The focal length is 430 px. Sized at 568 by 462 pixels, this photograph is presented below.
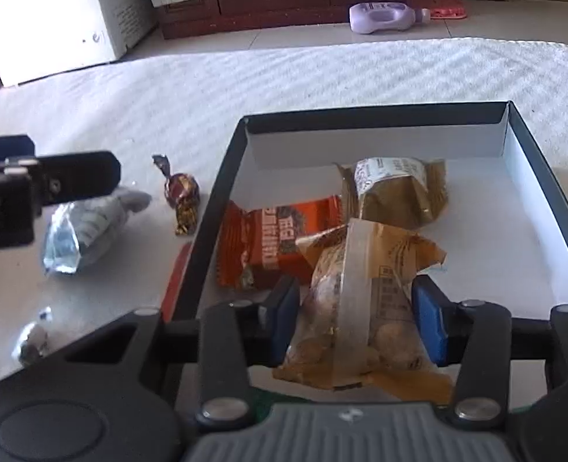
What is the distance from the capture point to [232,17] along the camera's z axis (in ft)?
5.862

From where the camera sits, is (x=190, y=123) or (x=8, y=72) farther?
(x=8, y=72)

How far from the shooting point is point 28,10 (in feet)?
5.330

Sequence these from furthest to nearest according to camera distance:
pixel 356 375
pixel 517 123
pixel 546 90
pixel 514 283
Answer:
pixel 546 90 → pixel 517 123 → pixel 514 283 → pixel 356 375

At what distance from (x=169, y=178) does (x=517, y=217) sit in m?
0.223

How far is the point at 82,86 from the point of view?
0.481 metres

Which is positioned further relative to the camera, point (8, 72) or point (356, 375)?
point (8, 72)

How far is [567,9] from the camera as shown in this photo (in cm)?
164.8

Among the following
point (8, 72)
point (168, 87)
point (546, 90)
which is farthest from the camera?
point (8, 72)

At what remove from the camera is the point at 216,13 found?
70.05 inches

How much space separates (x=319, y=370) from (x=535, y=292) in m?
0.128

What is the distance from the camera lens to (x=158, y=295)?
235mm

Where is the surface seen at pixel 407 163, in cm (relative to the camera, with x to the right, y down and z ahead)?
(6.6, -3.6, 22.2)

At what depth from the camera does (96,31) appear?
168.2 cm

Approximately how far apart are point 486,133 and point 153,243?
0.223m

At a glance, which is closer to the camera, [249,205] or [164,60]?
[249,205]

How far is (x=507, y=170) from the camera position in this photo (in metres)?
0.246

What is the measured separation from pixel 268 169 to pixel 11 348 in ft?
0.692

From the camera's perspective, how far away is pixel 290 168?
0.285m

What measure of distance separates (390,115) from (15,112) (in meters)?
0.493

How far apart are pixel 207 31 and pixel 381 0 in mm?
822

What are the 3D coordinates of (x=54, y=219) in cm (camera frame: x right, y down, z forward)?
(-14.6, -0.3, 24.6)

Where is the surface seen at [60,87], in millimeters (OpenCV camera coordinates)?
(-308, -178, 499)
